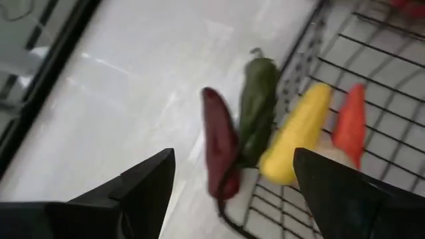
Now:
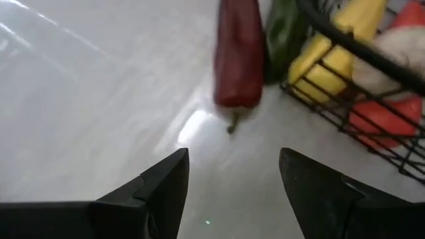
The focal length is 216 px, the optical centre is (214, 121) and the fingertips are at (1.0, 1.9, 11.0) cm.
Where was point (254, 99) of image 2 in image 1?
[232, 193]
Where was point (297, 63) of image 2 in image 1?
[263, 157]
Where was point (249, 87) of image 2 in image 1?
[228, 184]
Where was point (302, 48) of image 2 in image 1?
[267, 145]
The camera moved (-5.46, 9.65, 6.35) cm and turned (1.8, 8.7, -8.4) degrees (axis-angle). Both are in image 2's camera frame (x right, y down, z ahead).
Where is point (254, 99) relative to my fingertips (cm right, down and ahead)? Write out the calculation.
Same point in image 1: (232, 193)
Lens distortion: small
Without the rotation = (232, 193) rotated by (-1.8, -8.7, 8.4) degrees = (188, 200)
Disparity in y = 200 - 99 = 101 px
Pixels from centre = 200 - 121 = 79 px
Depth = (focal length × move down - pixels from centre × move ahead) / disparity = (216 × 9.65 - 79 × 6.35) / 101 = (2084.4 - 501.65) / 101 = 1582.75 / 101 = 15.7 cm
Right of the camera = (x - centre x) × depth / focal length = (254 - 214) × 15.7 / 216 = 2.9 cm
Down from the camera = (y - centre y) × depth / focal length = (99 - 121) × 15.7 / 216 = -1.6 cm
Offset = (right, down, depth) - fingertips = (2.9, -1.6, 15.7) - (1.0, 1.9, 11.0) = (1.9, -3.5, 4.7) cm
Between the fingers? no
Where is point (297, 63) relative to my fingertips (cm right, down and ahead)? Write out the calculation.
Same point in image 1: (263, 157)
Lens distortion: small
Without the rotation = (263, 157) rotated by (-1.8, -8.7, 8.4) degrees = (224, 168)
Disparity in y = 168 - 63 = 105 px
Pixels from centre = 168 - 121 = 47 px
Depth = (focal length × move down - pixels from centre × move ahead) / disparity = (216 × 9.65 - 47 × 6.35) / 105 = (2084.4 - 298.45) / 105 = 1785.95 / 105 = 17.0 cm
Right of the camera = (x - centre x) × depth / focal length = (297 - 214) × 17.0 / 216 = 6.5 cm
Down from the camera = (y - centre y) × depth / focal length = (63 - 121) × 17.0 / 216 = -4.6 cm
Offset = (right, down, depth) - fingertips = (6.5, -4.6, 17.0) - (1.0, 1.9, 11.0) = (5.5, -6.5, 6.0) cm
Between the fingers? no
